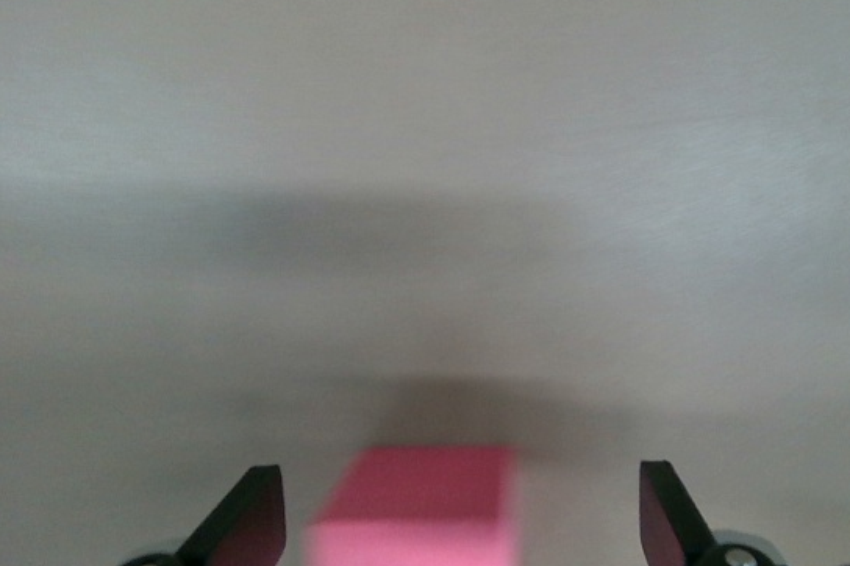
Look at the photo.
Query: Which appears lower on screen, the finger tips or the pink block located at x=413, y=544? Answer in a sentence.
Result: The pink block located at x=413, y=544 is lower in the camera image.
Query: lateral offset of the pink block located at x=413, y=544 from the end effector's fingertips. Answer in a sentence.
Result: The side-to-side move that centers the gripper on the pink block located at x=413, y=544 is 1.6 centimetres to the left.
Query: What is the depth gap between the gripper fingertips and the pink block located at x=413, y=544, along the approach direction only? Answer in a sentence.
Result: Looking down the gripper's axis, the fingertips are behind the pink block located at x=413, y=544 by 1.4 centimetres.
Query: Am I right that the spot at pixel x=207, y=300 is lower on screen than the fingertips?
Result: No.
